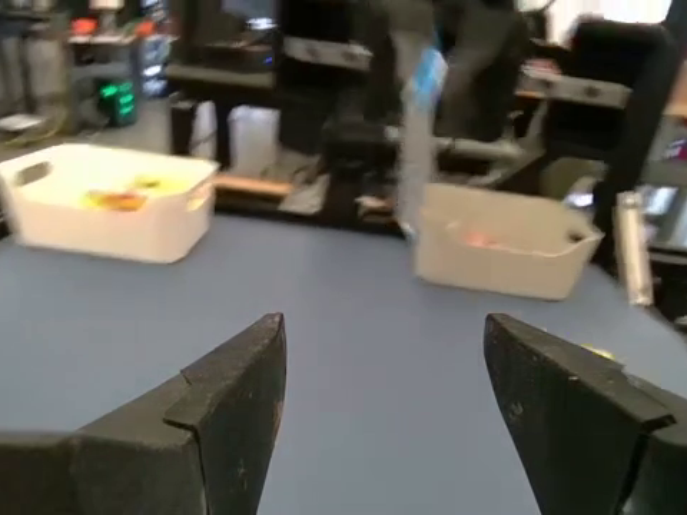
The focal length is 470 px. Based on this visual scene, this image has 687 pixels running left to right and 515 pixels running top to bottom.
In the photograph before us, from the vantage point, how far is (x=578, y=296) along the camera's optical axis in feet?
1.766

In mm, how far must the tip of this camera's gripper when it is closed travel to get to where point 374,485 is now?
199

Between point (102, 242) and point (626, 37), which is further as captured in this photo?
point (102, 242)

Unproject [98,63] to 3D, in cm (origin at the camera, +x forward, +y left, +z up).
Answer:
(418.9, 222.1, 175.5)

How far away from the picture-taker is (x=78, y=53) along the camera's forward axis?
405.7 cm

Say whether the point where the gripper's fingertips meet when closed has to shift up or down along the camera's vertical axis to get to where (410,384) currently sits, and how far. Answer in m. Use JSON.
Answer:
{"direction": "down", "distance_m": 0.078}

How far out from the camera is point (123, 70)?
4.354m

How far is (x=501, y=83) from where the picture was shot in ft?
0.731

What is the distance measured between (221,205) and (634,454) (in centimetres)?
62.4

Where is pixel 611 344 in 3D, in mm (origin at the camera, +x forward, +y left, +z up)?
(448, -262, -85)

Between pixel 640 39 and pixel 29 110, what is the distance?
15.716 ft

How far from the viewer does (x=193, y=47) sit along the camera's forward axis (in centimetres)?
101.2

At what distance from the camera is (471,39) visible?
214 mm

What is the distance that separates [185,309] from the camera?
1.368 feet

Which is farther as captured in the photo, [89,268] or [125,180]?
[125,180]

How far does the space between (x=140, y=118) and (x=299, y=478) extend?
503.4 cm

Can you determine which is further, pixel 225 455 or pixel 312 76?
pixel 312 76

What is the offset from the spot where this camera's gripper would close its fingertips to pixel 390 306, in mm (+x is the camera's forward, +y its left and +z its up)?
(357, -36, -29)

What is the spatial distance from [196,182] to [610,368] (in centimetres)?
48.8

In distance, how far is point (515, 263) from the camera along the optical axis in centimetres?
49.7

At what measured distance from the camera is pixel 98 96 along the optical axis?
13.629 ft

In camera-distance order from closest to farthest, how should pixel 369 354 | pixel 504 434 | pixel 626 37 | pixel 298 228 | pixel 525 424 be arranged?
pixel 525 424
pixel 626 37
pixel 504 434
pixel 369 354
pixel 298 228

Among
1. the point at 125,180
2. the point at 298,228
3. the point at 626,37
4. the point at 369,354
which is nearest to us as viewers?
the point at 626,37

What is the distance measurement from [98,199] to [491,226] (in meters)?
0.466

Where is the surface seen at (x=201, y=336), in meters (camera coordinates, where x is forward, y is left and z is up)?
(0.384, 0.118, -0.066)

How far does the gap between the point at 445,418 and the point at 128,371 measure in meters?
0.232

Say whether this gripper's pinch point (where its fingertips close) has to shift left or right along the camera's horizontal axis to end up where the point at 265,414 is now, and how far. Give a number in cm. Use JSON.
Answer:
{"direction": "left", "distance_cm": 2.5}
